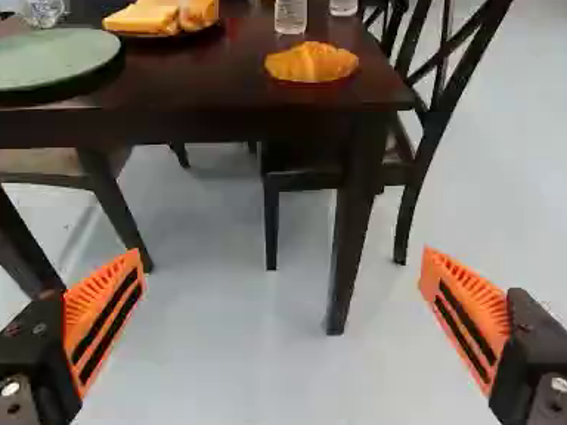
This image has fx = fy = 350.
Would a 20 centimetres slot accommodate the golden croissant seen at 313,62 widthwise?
Yes.
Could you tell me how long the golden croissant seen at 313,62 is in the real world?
Approx. 14.5 centimetres.
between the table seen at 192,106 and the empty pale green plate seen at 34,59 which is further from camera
The empty pale green plate.
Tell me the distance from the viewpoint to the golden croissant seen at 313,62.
Approx. 51.3 centimetres.
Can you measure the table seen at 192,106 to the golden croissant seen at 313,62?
Approx. 18.4 centimetres.
